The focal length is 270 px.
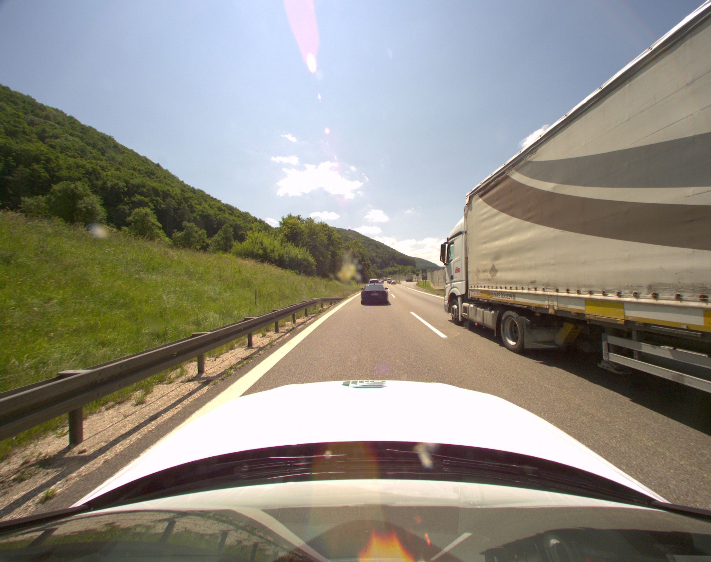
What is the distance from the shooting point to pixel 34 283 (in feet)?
20.9

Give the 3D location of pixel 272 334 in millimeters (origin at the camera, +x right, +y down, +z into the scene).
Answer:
(-2713, 1676, 8170)

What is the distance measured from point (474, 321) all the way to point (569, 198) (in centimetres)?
443

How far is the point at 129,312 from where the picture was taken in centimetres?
741

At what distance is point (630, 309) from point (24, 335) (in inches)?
373

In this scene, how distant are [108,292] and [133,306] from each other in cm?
68

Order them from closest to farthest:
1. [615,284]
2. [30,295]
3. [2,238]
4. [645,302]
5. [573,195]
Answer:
[645,302], [615,284], [573,195], [30,295], [2,238]

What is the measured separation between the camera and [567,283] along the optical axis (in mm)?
4110

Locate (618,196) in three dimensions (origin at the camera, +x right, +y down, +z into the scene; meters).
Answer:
(3.16, -1.01, 3.26)

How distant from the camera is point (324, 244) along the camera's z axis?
53.2m

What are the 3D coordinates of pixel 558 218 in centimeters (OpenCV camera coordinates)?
(317, -96, 426)

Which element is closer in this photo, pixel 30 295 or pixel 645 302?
pixel 645 302

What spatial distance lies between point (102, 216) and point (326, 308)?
6870cm

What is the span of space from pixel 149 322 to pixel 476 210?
9.53 meters

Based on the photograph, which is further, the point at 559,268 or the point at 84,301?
the point at 84,301

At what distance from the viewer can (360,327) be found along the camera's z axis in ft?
29.7

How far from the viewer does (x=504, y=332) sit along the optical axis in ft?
19.9

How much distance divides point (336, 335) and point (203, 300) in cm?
655

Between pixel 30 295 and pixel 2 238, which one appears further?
pixel 2 238

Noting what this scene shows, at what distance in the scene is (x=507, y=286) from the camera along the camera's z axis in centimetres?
577

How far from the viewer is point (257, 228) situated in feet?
133

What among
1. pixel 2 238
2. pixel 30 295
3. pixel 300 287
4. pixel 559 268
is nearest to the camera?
pixel 559 268

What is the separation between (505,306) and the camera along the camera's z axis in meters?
6.99
